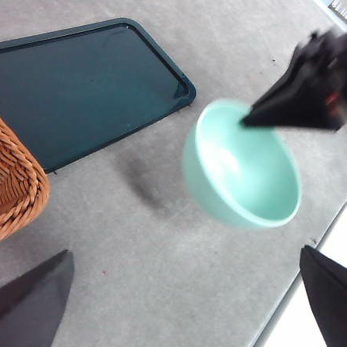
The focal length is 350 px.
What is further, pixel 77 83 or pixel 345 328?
pixel 77 83

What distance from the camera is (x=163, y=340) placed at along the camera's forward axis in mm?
319

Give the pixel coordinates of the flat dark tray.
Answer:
[66,87]

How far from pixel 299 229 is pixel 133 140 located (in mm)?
244

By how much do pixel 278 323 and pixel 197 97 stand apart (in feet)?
1.021

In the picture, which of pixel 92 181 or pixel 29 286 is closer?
pixel 29 286

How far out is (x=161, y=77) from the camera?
0.494 metres

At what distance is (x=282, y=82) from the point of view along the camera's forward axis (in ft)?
1.103

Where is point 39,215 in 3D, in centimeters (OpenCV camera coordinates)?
(-12.2, 3.9, 33.1)

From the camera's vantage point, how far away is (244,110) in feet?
1.188

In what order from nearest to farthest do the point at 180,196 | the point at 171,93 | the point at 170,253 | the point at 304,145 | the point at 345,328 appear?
the point at 345,328
the point at 170,253
the point at 180,196
the point at 171,93
the point at 304,145

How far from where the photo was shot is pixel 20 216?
10.22 inches

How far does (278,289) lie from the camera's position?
15.68 inches

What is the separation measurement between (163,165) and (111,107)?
0.308ft

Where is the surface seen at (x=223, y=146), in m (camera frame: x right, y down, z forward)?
(0.054, -0.030, 0.381)

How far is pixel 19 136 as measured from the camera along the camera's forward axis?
36.0 centimetres

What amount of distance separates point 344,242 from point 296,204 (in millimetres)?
206

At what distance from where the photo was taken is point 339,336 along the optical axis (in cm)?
9.5
